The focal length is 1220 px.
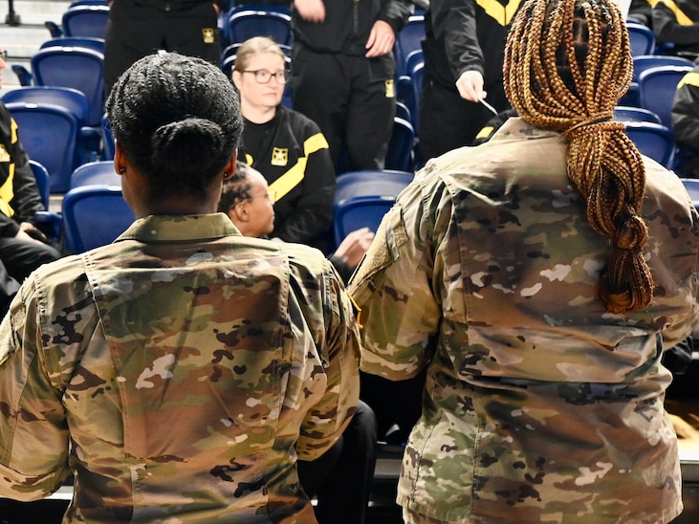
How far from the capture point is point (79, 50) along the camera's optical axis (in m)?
6.19

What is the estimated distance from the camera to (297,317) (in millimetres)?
1741

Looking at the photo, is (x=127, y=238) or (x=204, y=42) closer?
(x=127, y=238)

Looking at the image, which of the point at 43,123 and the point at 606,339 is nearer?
the point at 606,339

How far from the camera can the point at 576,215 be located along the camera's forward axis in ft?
6.34

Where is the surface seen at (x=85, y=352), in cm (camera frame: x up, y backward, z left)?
(-12, -167, 36)

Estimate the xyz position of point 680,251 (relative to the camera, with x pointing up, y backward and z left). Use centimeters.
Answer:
(2, -201, -54)

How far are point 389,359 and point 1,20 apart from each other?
7.65m

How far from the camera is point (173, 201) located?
1.72 metres

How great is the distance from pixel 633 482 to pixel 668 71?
4.76 metres

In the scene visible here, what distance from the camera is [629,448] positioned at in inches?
78.4

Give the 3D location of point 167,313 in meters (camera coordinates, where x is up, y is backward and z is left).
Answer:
(-0.07, -1.67, 0.25)

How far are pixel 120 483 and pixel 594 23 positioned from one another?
1.02 meters

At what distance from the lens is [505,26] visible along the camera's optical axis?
15.8 feet

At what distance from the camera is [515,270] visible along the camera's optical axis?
1.92m

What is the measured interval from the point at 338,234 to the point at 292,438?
259cm

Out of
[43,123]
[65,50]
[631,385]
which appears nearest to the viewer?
[631,385]

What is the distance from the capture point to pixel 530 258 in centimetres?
192

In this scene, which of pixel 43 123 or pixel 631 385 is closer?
pixel 631 385

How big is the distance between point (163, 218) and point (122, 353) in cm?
20

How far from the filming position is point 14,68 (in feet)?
22.0

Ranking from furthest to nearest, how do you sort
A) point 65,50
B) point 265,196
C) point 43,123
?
point 65,50
point 43,123
point 265,196

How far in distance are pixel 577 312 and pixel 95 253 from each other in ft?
2.49
